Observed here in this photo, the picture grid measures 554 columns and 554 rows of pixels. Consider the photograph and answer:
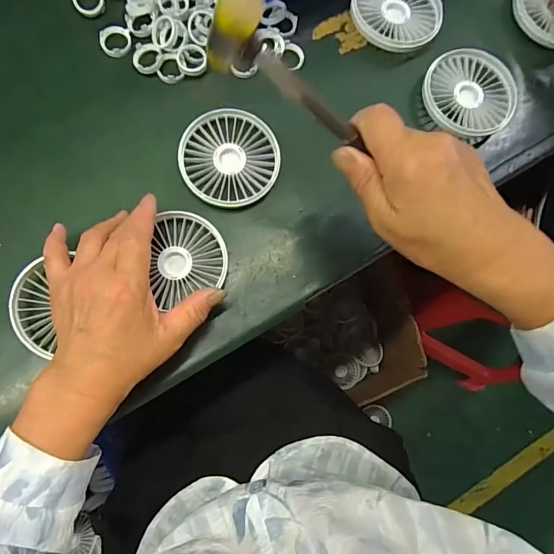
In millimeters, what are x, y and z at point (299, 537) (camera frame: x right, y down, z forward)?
(15, 171, 258)

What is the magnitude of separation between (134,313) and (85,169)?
0.519 feet

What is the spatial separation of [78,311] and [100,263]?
0.122 feet

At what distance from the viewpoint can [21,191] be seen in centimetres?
35.1

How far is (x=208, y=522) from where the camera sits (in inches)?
12.40

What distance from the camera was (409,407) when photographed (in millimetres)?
1036

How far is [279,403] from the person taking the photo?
1.528 ft

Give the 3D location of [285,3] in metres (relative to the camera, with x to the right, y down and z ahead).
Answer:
(0.007, -0.250, 0.400)

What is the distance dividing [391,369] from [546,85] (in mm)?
700

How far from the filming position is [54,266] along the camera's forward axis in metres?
0.302

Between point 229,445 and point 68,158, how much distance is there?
33.3 centimetres

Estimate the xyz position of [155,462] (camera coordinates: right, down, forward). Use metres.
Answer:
(-0.139, 0.213, 0.451)

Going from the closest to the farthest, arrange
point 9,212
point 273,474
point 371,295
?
point 9,212, point 273,474, point 371,295

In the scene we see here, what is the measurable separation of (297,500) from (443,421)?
0.883 m

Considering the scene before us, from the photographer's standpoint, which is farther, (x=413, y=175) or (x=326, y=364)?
(x=326, y=364)

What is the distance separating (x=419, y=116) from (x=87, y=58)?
1.009 ft

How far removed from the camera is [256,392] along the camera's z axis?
1.566 ft

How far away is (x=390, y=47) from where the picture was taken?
403 mm

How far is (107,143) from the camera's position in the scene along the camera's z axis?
1.208ft

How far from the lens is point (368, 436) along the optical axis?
0.460 meters

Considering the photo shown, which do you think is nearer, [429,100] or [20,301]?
[20,301]

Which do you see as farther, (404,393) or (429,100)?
(404,393)

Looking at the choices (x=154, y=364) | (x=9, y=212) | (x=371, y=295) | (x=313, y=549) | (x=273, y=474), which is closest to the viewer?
(x=313, y=549)
